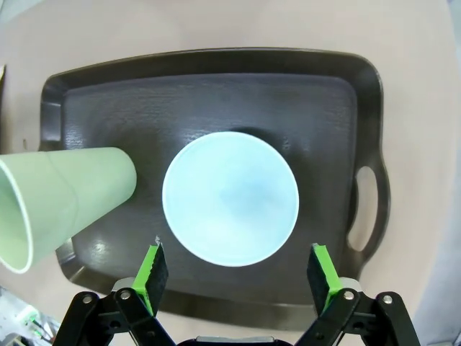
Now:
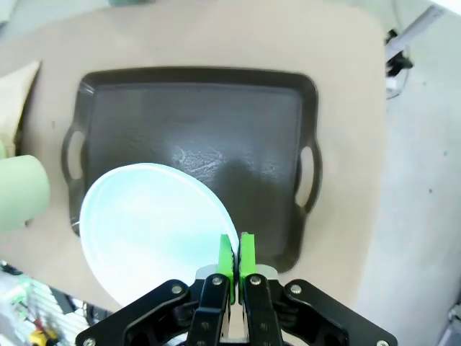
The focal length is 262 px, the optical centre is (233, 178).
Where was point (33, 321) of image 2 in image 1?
[49, 340]
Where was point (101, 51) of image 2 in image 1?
[66, 43]
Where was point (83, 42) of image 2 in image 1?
[47, 34]
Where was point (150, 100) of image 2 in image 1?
[133, 105]
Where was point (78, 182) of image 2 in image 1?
hidden
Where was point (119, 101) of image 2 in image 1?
[94, 109]
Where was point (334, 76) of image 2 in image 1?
[398, 58]
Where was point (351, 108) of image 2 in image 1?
[421, 106]
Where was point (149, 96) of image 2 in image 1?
[131, 100]
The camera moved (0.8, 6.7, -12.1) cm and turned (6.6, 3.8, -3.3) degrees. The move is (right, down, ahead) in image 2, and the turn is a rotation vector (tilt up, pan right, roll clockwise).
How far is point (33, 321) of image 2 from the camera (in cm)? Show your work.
Same point in image 1: (49, 340)
Lens distortion: too large to triangulate
Depth ≈ 59.8 cm
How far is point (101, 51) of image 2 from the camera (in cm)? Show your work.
Same point in image 1: (66, 43)
Lens distortion: too large to triangulate
Depth ≈ 39.4 cm
